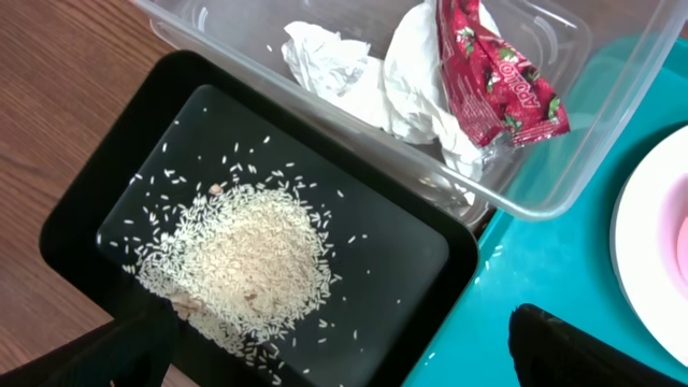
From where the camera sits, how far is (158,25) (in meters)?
0.305

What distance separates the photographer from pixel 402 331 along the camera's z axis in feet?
0.848

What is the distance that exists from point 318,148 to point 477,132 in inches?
4.70

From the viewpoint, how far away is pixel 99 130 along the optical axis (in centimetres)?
30.4

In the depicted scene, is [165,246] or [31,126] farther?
[31,126]

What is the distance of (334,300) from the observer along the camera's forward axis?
0.869ft

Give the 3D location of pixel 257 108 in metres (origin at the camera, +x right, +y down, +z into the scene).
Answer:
(-0.071, -0.069, 0.281)

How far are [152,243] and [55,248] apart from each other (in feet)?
0.217

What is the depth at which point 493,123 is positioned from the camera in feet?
0.692

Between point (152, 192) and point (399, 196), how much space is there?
20.2 cm

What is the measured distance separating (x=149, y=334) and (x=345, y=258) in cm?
19.2

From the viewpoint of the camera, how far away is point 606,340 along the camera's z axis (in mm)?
245

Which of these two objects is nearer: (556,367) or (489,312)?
(556,367)

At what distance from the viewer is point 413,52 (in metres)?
0.239

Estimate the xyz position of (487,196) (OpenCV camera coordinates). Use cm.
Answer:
(6.8, 0.1, 16.8)

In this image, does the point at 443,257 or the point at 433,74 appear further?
the point at 443,257

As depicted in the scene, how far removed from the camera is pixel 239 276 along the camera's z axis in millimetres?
272

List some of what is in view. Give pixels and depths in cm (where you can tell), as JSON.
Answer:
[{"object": "black tray", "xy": [404, 258], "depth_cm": 26.4}, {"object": "wrapper", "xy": [488, 80], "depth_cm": 21.2}, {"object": "napkin", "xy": [356, 80]}]
